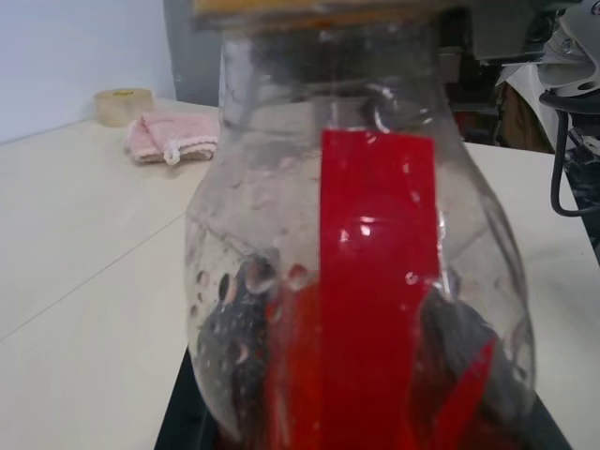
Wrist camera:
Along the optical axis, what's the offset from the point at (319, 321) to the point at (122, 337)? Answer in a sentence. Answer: The point at (122, 337) is farther by 195 millimeters.
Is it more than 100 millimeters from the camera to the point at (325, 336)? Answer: no
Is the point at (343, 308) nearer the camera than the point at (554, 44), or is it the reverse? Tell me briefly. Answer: Should be the point at (343, 308).
